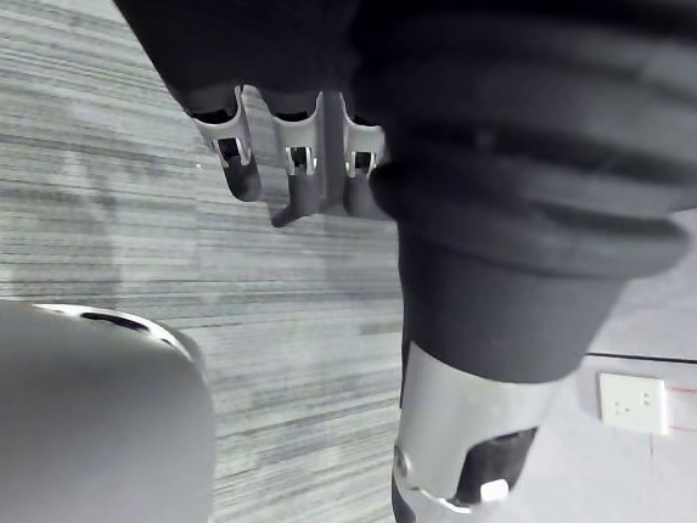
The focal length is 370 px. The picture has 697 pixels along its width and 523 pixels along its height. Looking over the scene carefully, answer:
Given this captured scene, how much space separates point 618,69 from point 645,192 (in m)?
0.017

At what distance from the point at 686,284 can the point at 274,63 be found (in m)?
0.719

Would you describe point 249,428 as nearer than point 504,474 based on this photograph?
No

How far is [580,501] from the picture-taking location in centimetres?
67.8

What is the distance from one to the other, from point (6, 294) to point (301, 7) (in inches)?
22.75

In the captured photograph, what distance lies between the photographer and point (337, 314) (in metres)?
0.697

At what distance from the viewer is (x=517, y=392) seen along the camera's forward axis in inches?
2.40

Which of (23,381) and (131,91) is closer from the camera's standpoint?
(23,381)

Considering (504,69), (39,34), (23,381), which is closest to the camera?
(504,69)

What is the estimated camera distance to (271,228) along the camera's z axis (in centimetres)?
65.1

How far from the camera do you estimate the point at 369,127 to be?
12.4 cm

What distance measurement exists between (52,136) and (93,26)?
0.177 meters

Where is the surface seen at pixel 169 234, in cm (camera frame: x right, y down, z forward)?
(-26.3, -4.0, 56.7)

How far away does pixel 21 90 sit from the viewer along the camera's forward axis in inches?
19.66

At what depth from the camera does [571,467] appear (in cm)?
69.7

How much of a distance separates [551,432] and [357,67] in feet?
2.895

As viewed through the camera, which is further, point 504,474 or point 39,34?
point 39,34

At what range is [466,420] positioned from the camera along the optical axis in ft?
0.220

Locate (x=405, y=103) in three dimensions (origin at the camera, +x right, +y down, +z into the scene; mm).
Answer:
(9, -24, 55)

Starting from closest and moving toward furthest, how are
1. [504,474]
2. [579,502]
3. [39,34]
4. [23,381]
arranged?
[504,474], [23,381], [39,34], [579,502]

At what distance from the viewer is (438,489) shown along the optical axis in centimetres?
7.6

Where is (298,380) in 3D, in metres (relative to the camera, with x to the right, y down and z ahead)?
(-0.085, 0.205, 0.644)

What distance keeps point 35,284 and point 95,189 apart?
141 mm
